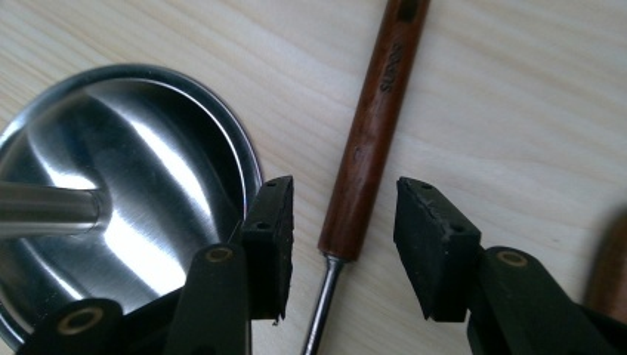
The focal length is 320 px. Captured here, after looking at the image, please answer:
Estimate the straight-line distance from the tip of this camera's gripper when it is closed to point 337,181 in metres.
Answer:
0.02

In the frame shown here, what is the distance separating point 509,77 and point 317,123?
86mm

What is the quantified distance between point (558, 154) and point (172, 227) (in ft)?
0.55

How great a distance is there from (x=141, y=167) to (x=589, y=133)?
19.5cm

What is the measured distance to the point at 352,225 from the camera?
12.8cm

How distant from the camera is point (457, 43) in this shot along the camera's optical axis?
0.14 meters

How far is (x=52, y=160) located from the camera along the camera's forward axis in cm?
15.4

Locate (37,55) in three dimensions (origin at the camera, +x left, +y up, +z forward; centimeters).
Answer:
(14.7, 6.5, 17.0)

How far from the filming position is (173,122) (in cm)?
15.1

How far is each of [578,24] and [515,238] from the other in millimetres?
97

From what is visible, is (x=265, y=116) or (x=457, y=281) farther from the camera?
(x=265, y=116)

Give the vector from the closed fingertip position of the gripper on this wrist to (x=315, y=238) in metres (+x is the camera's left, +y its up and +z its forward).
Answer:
(0.008, -0.020, 0.029)

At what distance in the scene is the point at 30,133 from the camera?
0.16 meters

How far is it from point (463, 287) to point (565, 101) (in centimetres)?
11.4

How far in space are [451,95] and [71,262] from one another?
188 mm

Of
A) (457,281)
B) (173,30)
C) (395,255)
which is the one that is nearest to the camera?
(457,281)

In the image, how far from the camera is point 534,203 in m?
0.13

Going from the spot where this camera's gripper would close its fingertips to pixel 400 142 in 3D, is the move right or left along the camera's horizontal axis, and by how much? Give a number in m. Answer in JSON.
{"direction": "right", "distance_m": 0.029}

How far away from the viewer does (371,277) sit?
13.7 centimetres

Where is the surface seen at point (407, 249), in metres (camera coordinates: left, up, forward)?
(-0.026, -0.020, 0.089)

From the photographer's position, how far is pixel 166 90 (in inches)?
6.07

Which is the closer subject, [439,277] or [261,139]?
[439,277]

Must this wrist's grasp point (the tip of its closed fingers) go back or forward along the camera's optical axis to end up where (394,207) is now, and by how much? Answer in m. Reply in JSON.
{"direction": "forward", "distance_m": 0.027}

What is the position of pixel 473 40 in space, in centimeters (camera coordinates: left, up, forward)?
(-7.2, 6.1, 14.3)

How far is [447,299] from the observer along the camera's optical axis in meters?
0.07

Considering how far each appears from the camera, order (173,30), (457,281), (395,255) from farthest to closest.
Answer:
(173,30) > (395,255) > (457,281)

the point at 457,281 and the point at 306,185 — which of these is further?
the point at 306,185
